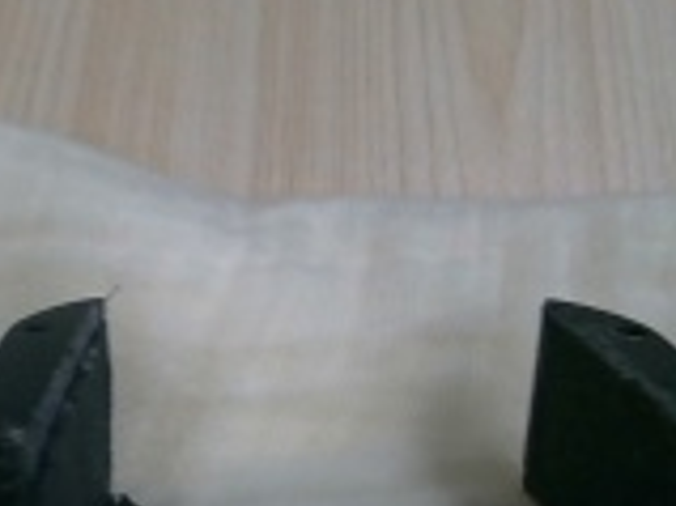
distance from camera to point (x=401, y=78) ... 15.5 cm
closer one (point (x=65, y=461), point (x=389, y=53)) ... point (x=65, y=461)
distance from camera to point (x=244, y=376) ... 12.4 cm
point (x=431, y=142) z-depth ... 15.0 cm
point (x=418, y=82) distance from lens ... 15.5 cm
depth of point (x=129, y=384) ... 12.0 cm
distance between point (x=401, y=78) and point (x=418, y=82) ... 0.3 cm
